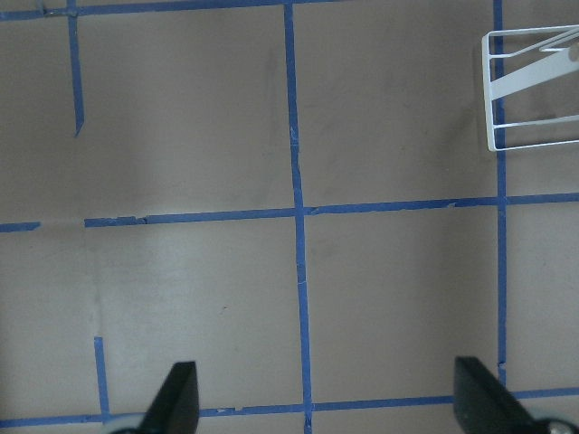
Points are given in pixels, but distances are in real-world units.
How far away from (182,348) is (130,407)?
0.322 feet

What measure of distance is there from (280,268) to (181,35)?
0.288m

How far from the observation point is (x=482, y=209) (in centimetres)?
49.3

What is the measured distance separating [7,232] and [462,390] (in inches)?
20.69

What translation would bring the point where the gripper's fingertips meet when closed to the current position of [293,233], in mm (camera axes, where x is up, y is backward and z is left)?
(38, -334, 9)

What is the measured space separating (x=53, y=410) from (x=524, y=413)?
56.2cm

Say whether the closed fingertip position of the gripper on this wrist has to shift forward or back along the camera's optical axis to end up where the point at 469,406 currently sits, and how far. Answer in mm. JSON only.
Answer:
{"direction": "back", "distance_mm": 27}

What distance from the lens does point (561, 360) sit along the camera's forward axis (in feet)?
1.676

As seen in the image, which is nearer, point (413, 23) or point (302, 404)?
point (413, 23)

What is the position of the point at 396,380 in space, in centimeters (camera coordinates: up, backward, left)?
(-19.8, -51.1, -12.8)

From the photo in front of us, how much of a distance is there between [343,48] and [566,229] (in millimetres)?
338

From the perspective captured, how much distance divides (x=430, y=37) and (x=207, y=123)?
27.1cm

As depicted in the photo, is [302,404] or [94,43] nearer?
[94,43]

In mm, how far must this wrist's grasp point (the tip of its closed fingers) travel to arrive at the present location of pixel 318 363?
368

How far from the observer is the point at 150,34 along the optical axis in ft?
1.549

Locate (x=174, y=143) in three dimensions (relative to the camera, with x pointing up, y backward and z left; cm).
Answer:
(8.5, -48.3, 13.5)

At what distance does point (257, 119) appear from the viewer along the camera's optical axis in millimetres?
482

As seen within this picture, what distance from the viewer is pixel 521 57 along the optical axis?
0.477 m

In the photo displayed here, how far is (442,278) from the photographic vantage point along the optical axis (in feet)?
1.641

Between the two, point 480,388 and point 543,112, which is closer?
point 480,388

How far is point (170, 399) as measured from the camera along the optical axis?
0.120m

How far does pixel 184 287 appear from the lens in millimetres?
498

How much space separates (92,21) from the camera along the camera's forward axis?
470 millimetres

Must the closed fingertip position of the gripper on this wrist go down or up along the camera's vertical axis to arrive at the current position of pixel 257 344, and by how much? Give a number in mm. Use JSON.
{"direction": "down", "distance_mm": 96}

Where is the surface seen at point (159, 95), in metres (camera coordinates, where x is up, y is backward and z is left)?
(0.138, -0.478, 0.150)
